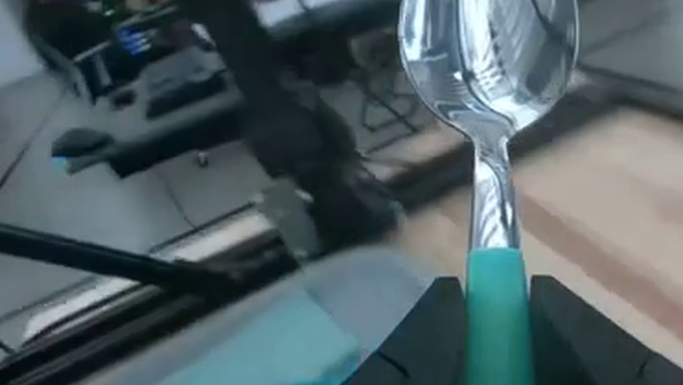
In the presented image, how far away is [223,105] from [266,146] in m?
0.565

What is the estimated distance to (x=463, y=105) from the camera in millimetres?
128

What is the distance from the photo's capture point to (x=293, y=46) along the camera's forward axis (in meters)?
1.107

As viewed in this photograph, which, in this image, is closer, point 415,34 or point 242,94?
point 415,34

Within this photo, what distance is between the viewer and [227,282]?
2.049 ft

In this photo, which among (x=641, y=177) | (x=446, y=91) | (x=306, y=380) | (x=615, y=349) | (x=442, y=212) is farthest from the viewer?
(x=442, y=212)

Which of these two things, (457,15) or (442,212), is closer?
(457,15)

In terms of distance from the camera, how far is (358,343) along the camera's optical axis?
489 millimetres

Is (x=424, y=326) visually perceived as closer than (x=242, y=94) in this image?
Yes

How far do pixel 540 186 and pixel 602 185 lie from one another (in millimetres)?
64

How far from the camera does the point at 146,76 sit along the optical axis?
143.7 centimetres

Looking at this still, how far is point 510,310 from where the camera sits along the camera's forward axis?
0.094 meters

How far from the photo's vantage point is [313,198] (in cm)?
62.5

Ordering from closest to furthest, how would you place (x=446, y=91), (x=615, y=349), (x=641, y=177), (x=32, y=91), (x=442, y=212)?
(x=615, y=349)
(x=446, y=91)
(x=641, y=177)
(x=442, y=212)
(x=32, y=91)

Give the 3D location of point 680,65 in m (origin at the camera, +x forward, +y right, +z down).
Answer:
(2.783, 1.685, -0.638)

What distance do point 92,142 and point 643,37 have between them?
123.67 inches

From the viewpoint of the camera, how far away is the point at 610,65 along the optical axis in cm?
309.9

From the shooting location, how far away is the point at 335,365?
0.477 m

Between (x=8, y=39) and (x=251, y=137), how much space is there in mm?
4593

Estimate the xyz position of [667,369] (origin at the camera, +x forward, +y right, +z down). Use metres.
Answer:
(0.065, 0.038, 0.021)

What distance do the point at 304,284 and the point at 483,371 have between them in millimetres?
491

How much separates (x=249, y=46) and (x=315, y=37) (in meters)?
0.600

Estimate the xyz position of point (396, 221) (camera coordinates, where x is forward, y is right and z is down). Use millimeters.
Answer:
(625, 58, 31)
